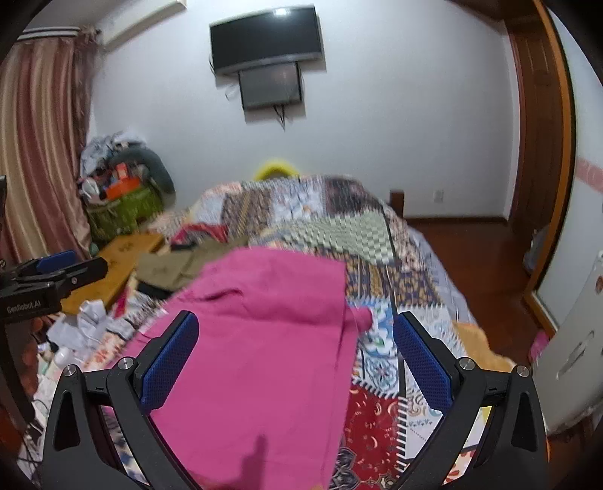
How far away does point 117,146 sit from the point where this was shot (cm)? Leave out the unit.
128.4
Tell me if point 263,111 is farther away than point 369,266.
Yes
If you measured straight from point 369,266 to point 117,146 with a ruler, what would you get (cm)? Leave out the unit.
192.8
